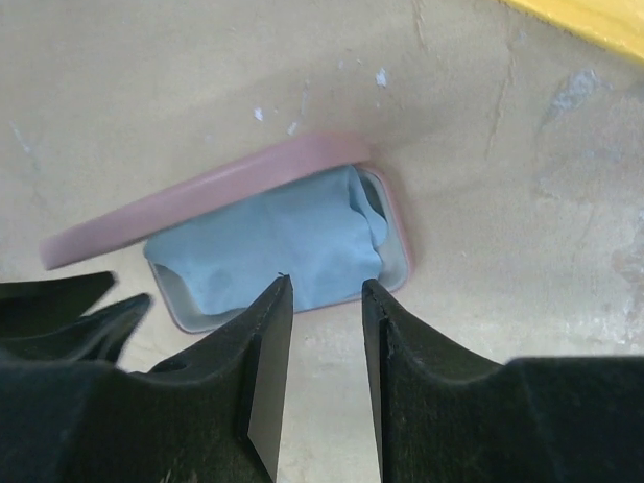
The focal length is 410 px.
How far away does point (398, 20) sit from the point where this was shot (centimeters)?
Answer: about 19.6 cm
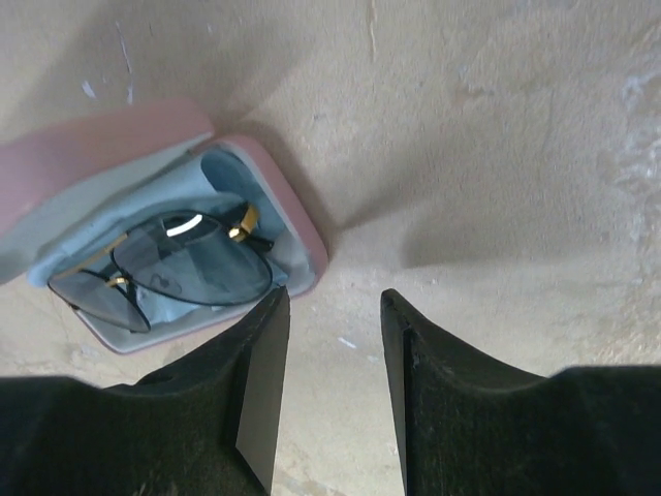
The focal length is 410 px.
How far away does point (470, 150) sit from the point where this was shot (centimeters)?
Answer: about 13.0 cm
